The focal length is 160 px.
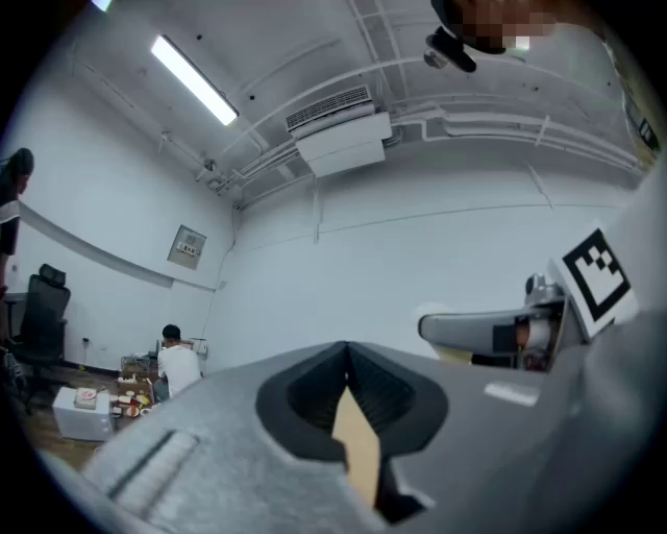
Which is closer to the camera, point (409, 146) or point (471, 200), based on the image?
point (471, 200)

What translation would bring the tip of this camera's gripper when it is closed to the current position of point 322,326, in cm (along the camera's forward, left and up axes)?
(118.3, 14.2, -47.4)

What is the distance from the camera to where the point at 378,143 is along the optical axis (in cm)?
123.0

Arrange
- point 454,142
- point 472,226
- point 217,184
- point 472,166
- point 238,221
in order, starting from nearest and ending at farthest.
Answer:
point 472,226, point 472,166, point 454,142, point 217,184, point 238,221

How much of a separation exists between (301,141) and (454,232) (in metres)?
1.592

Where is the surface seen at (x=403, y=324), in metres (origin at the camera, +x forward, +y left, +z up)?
(1.059, -0.477, -0.433)

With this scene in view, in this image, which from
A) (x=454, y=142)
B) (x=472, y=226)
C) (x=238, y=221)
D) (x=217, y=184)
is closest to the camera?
(x=472, y=226)

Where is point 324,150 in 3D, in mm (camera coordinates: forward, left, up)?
(1335, 133, 1119)

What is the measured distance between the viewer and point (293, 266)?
1.625 m

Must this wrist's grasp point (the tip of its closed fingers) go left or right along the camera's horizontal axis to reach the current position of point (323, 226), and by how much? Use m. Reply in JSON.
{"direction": "left", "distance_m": 0.164}

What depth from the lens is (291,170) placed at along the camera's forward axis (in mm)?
1931

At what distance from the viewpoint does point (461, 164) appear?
1.250 meters

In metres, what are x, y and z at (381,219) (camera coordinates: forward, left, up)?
(1.407, -0.406, 0.428)

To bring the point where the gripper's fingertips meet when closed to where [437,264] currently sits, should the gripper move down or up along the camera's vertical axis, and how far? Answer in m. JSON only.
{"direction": "up", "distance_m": 0.061}

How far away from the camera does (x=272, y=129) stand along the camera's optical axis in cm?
143.0

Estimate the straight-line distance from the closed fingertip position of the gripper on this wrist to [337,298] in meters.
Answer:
1.237

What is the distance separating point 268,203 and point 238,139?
3.466 feet

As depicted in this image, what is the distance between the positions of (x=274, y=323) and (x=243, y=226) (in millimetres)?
1737

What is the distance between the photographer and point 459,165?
1.256 metres

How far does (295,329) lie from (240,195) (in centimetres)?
223.2

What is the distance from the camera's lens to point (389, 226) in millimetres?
1355

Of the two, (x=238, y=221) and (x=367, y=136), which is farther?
(x=238, y=221)

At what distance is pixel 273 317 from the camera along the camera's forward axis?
1516 millimetres

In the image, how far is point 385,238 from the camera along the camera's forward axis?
4.383 ft

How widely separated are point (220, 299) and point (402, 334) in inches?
93.67

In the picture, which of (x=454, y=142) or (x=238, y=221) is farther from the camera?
(x=238, y=221)

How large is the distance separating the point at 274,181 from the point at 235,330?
6.980 feet
